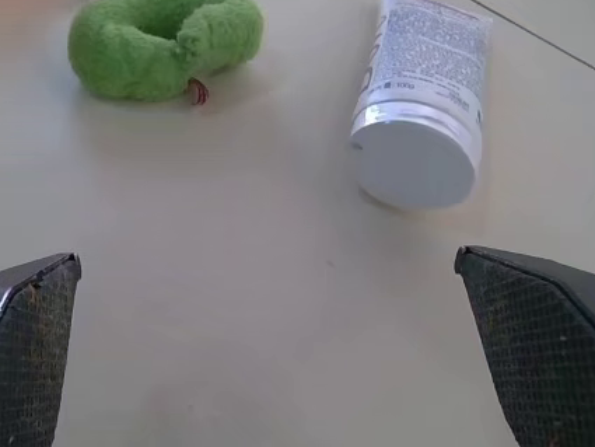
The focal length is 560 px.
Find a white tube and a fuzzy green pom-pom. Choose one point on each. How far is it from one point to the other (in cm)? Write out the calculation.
White tube: pixel (417, 111), depth ~ 17.4 cm
Fuzzy green pom-pom: pixel (142, 38), depth ~ 19.4 cm
Difference in the image plane ~ 9.5 cm
Depth difference = 19.4 - 17.4 = 2.0 cm
Distance = sqrt(difference in the image plane**2 + depth difference**2) = sqrt(9.5**2 + 2.0**2) = 9.7 cm
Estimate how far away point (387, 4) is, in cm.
26.1
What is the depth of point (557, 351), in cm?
7.2
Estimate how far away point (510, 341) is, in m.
0.084
